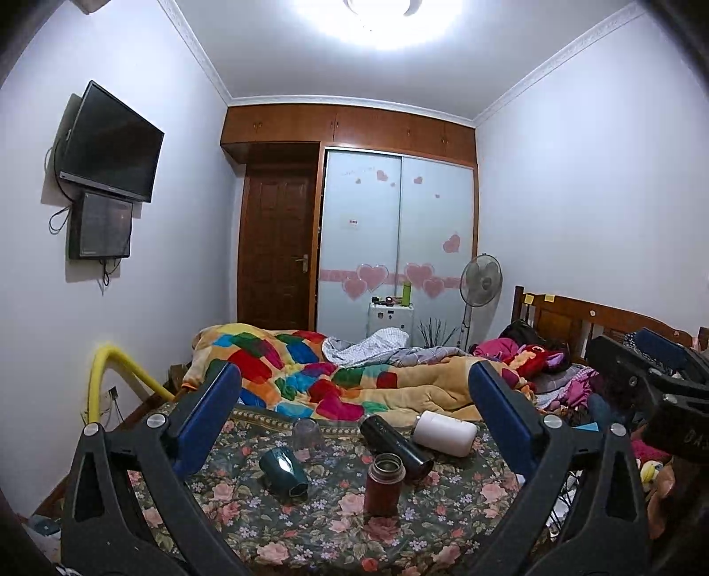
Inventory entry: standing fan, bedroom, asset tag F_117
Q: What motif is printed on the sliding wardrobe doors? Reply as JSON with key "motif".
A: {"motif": "hearts"}
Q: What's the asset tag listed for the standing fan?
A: The standing fan's asset tag is F_117.
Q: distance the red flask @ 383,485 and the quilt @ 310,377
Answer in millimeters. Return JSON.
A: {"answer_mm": 751}
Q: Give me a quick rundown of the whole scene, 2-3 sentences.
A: It's a bedroom with a messy bed, a wardrobe along the back wall and a TV mounted on the left wall. In the foreground, several cups and bottles sit on a cloth-covered surface between the gripper's jaws. A standing fan is near the wardrobe on the right.
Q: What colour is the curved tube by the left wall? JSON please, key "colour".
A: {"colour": "yellow"}
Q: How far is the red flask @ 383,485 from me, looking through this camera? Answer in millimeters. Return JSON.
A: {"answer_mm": 327}
